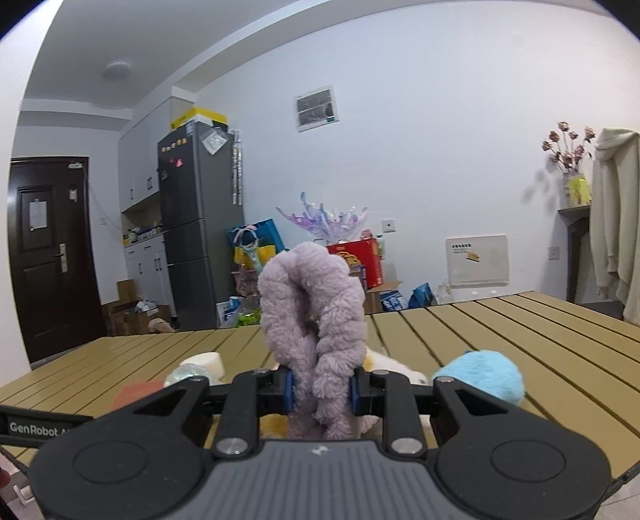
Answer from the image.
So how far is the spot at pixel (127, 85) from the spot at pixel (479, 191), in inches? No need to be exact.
140 in

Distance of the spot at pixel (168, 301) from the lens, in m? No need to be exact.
2.77 m

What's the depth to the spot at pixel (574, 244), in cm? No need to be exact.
140 cm

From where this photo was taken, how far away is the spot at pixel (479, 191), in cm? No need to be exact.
172 cm

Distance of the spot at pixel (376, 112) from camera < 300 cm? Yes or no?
yes

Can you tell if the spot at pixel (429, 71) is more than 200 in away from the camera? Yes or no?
no

